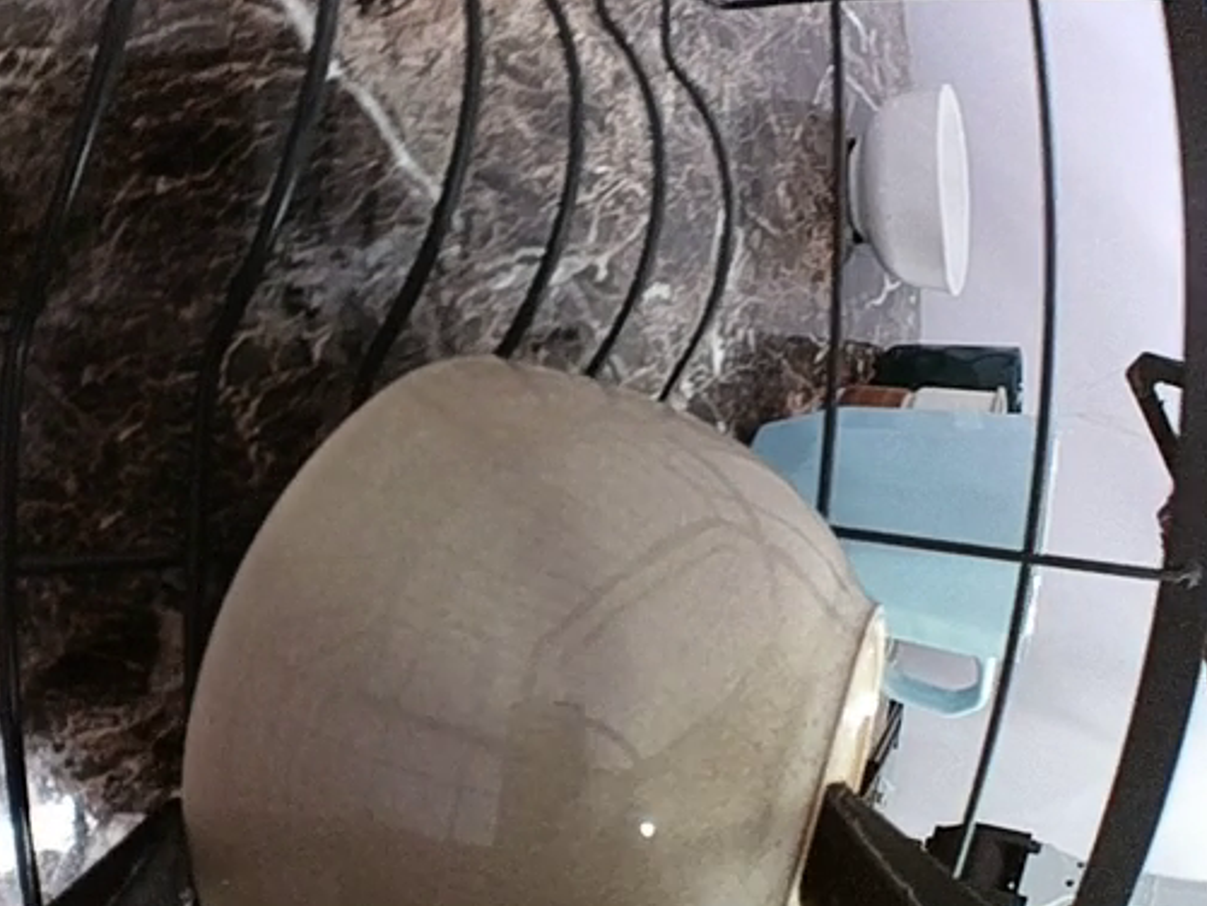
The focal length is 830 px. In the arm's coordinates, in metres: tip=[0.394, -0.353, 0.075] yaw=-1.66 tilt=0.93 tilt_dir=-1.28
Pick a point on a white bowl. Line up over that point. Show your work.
White bowl: pixel (911, 155)
Where the gripper would land: (229, 702)
Error right in the picture ≈ 0.335 m
Error up in the picture ≈ 0.137 m
Picture right, in the arm's axes = (cos(yaw), sin(yaw)) = (cos(-1.66), sin(-1.66)) = (-0.089, -0.996)
Picture up, in the arm's axes = (-sin(yaw), cos(yaw)) = (0.996, -0.089)
Move = error right × picture right + error up × picture up = 0.335 × (-0.089, -0.996) + 0.137 × (0.996, -0.089) = (0.107, -0.346) m
New position = tip + move = (0.394, -0.353) + (0.107, -0.346) = (0.501, -0.699) m
Length of the move = √(0.107² + (-0.346)²) = 0.362 m
Lined up before moving (within 0.02 m)? 0.362 ≥ 0.02, so no
